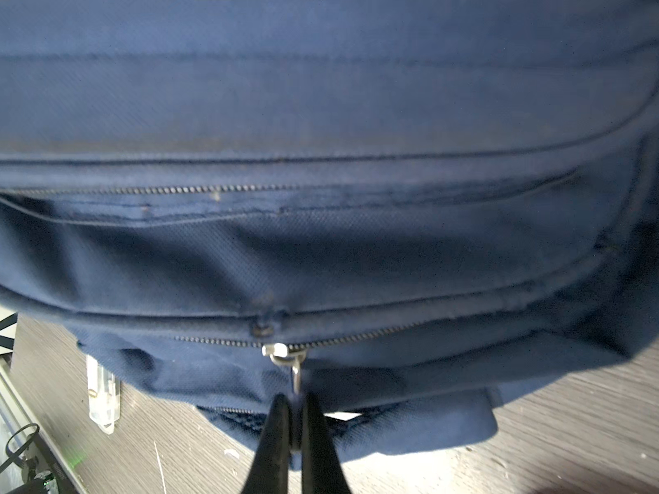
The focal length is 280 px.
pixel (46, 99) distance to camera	5 cm
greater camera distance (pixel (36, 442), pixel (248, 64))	pixel (36, 442)
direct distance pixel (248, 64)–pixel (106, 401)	39 cm
